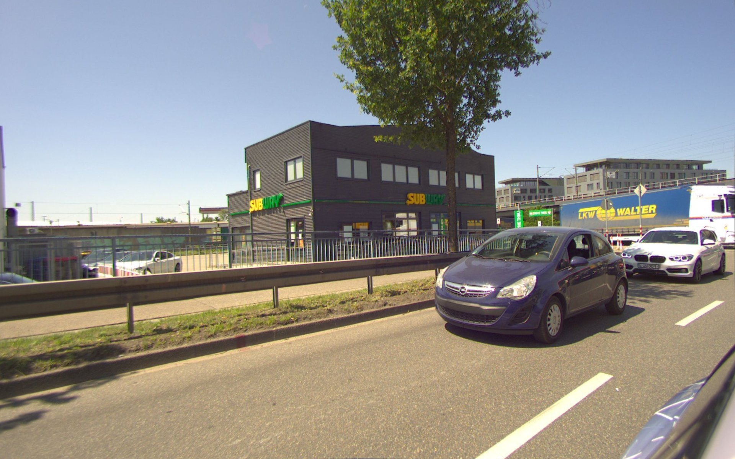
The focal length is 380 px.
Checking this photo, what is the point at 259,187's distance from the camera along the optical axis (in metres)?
23.4

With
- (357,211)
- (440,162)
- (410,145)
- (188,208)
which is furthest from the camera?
(188,208)

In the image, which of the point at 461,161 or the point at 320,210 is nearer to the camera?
the point at 320,210

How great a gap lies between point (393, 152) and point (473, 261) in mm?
18026

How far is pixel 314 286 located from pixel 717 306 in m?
7.86

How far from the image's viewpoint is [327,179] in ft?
64.5

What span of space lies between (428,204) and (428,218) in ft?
3.00

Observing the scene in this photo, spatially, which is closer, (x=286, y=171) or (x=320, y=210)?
(x=320, y=210)

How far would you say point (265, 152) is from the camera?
892 inches

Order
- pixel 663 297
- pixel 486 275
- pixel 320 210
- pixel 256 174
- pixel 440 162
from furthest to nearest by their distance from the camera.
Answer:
1. pixel 440 162
2. pixel 256 174
3. pixel 320 210
4. pixel 663 297
5. pixel 486 275

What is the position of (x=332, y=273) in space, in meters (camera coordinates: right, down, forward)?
(-0.50, 0.78, 6.33)

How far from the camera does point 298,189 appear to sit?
19960mm

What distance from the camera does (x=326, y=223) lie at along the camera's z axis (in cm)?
1957

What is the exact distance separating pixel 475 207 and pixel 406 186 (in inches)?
307

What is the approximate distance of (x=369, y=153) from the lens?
71.3ft

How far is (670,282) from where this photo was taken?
9.71 metres

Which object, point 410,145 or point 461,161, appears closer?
point 410,145

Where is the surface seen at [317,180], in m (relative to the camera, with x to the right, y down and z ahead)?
(-2.26, -2.18, 19.30)

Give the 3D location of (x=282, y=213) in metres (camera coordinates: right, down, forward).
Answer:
(-4.45, -0.61, 21.20)

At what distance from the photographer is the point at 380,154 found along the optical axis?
22.2 m

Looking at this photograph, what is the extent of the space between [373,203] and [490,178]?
1306cm

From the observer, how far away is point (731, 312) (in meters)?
6.43

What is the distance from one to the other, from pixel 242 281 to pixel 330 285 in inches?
152
